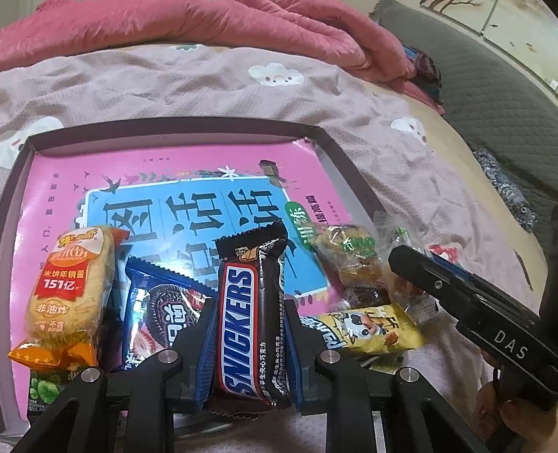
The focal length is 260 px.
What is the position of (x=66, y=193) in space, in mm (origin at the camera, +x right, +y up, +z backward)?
(-160, 28, -150)

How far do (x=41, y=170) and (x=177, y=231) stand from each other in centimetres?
13.7

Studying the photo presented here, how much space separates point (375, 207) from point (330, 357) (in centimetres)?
18.3

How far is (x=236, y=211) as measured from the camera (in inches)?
7.85

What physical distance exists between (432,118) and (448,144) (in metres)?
0.270

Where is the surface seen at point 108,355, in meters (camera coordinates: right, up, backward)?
(-0.082, -0.063, -0.096)

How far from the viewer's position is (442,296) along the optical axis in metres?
0.122

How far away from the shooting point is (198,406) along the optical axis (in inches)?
2.40

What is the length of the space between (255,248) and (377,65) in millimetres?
1081

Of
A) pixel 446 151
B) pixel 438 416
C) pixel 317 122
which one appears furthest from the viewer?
pixel 446 151

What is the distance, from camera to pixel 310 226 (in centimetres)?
21.9

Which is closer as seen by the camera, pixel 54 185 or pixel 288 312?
pixel 288 312

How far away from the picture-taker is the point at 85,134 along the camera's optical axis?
0.168 metres

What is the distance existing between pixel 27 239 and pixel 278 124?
250 millimetres

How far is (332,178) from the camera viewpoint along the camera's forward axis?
263 mm

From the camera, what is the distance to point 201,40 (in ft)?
1.631

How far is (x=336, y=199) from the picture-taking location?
0.819 ft

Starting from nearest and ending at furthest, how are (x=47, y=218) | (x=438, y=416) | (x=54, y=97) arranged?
1. (x=438, y=416)
2. (x=47, y=218)
3. (x=54, y=97)

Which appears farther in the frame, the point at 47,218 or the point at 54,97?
the point at 54,97

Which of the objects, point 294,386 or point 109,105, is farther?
point 109,105

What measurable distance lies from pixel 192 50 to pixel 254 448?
496 mm

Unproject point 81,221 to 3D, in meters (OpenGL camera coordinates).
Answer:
(-0.138, 0.006, -0.146)

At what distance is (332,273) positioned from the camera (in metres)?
0.196
